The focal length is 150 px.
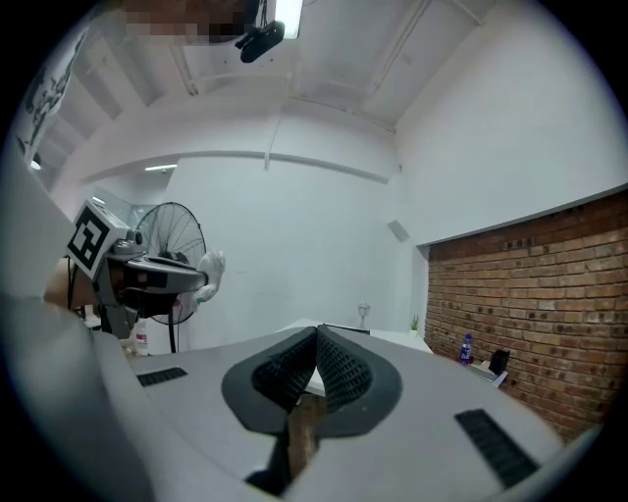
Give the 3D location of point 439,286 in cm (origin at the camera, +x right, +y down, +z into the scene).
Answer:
(120.7, 36.6, 118.3)

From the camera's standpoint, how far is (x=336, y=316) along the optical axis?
4.255 feet

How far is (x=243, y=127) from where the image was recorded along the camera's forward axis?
1364mm

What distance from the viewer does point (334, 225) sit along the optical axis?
1423 mm

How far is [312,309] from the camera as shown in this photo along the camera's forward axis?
4.174 feet

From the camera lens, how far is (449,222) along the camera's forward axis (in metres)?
0.993

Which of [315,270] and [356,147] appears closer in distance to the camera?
[315,270]

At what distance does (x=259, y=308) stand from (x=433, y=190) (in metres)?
1.965

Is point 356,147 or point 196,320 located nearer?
point 196,320

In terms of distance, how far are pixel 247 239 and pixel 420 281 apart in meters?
1.747

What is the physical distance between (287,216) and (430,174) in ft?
4.954

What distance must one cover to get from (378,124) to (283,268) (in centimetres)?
243.3

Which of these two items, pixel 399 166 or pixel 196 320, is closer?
pixel 196 320

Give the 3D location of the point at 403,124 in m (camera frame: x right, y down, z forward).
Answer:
(1.240, -1.774, 1.529)

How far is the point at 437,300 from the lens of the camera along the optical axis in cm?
117.3

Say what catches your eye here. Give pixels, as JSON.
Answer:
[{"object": "tissue", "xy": [210, 268]}]

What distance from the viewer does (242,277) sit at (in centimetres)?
120.9

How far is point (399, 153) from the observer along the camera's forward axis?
166.4 cm
